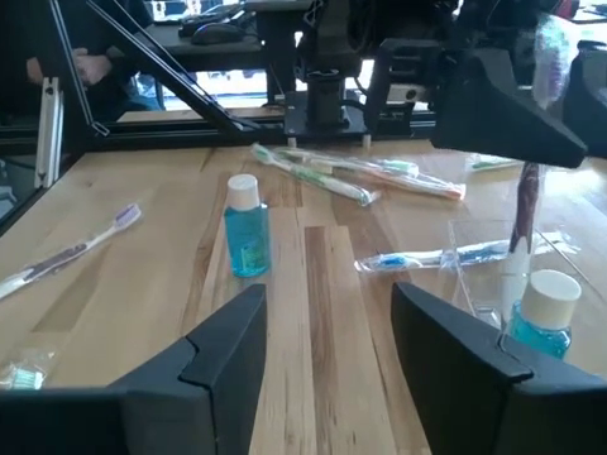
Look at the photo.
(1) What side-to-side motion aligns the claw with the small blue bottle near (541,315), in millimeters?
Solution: Right: 105 millimeters.
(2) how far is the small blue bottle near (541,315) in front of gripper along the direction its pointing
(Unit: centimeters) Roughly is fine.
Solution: 7 centimeters.
